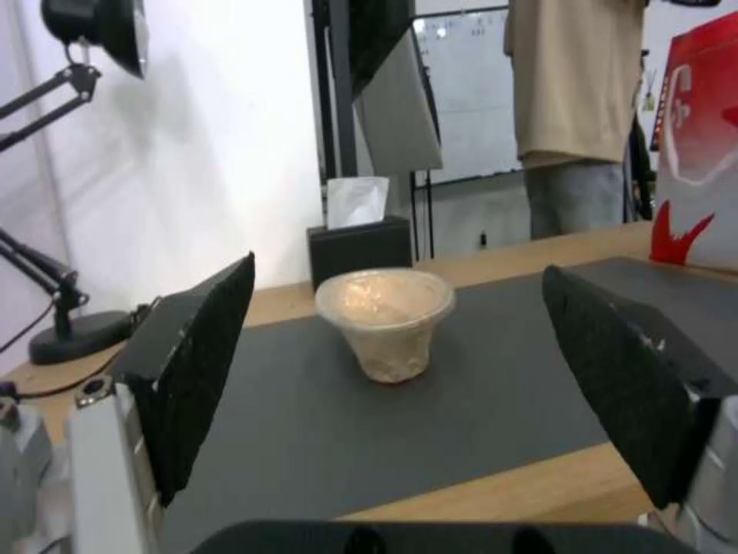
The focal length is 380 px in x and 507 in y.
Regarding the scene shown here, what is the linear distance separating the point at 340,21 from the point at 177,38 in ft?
1.257

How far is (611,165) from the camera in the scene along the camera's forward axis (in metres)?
1.177

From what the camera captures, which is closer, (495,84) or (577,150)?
(577,150)

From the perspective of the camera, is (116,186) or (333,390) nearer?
(333,390)

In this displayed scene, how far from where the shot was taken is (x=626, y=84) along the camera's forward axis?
3.700 feet

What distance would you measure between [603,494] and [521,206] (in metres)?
3.346

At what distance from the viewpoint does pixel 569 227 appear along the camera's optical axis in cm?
127.4

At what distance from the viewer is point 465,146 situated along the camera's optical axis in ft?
10.219

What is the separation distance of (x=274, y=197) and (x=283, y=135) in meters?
0.104

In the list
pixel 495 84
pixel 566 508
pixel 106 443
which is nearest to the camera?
pixel 106 443

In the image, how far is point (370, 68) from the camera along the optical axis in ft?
3.416

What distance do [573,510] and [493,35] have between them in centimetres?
329.6

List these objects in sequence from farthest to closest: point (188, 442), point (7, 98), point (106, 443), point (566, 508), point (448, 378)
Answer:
1. point (7, 98)
2. point (448, 378)
3. point (566, 508)
4. point (188, 442)
5. point (106, 443)

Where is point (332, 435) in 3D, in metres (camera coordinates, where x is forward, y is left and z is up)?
(0.348, 0.034, -0.109)

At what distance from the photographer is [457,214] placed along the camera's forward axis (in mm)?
3279

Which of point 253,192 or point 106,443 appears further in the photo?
point 253,192

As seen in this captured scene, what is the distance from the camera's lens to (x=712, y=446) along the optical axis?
7.1cm

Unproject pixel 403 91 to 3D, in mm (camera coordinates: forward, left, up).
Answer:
(1848, -172, 701)

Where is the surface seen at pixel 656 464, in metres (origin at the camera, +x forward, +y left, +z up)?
(0.082, -0.064, -0.031)

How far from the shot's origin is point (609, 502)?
261 mm

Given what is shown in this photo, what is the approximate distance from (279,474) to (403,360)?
14.6 cm

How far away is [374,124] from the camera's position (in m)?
2.072

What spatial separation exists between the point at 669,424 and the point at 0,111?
0.822 meters
